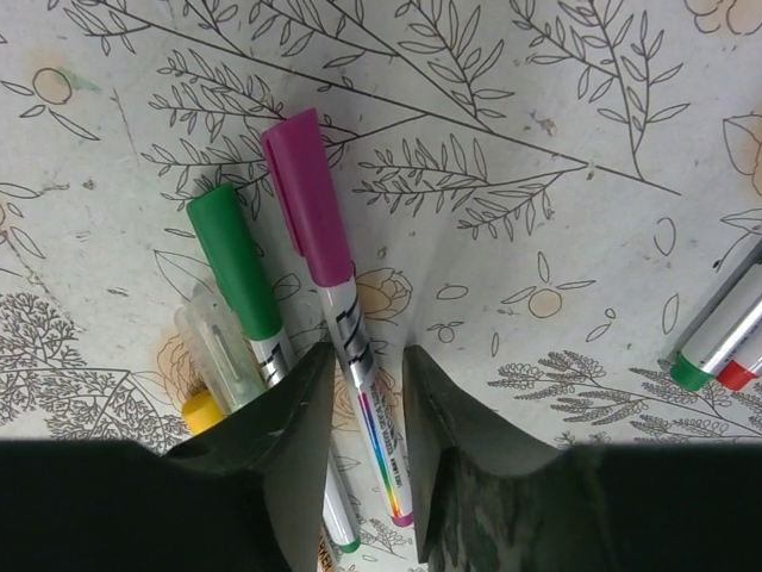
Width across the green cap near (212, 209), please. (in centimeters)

1.2 centimeters

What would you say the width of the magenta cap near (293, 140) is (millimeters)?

13 millimeters

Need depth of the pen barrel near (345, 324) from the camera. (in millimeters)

138 millimeters

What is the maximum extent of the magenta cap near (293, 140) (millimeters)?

40 millimeters

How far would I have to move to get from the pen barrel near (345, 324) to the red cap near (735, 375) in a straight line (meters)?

0.107 meters

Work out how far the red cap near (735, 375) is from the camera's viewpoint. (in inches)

5.5 inches

